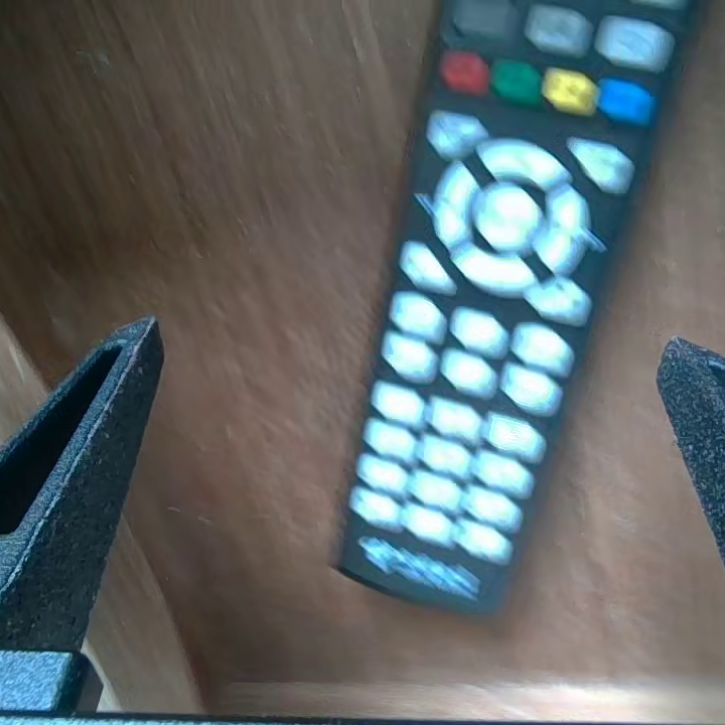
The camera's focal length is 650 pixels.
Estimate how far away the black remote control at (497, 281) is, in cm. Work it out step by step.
Real size ≈ 4.5 cm
Edge pixels: (400, 250), (591, 312)
Size in pixels = √((591 − 400)² + (312 − 250)²) = 201 px
Depth = focal length × real size ÷ size in pixels = 650 × 4.5 ÷ 201 = 14.6 cm
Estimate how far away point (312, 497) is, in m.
0.208
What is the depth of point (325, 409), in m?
0.193
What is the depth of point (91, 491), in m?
0.086
